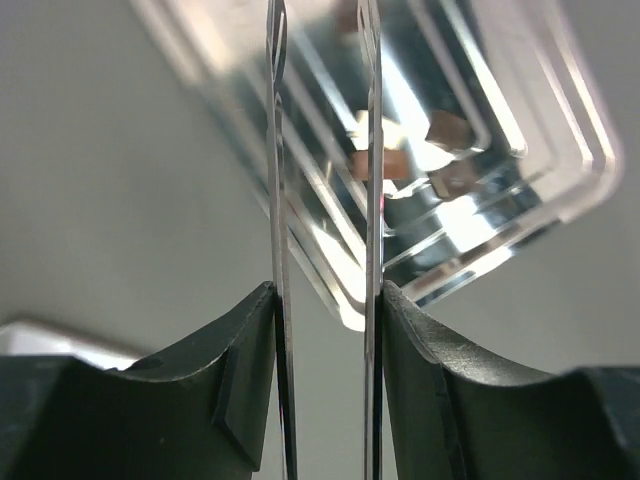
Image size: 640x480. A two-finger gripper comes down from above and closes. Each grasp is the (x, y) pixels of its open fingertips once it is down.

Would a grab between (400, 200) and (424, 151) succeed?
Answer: No

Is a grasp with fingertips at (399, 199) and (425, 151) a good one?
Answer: No

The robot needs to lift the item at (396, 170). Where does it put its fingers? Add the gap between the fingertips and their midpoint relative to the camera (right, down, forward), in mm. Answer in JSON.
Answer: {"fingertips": [[368, 163], [418, 165]], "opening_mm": 39, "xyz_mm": [53, -59, 303]}

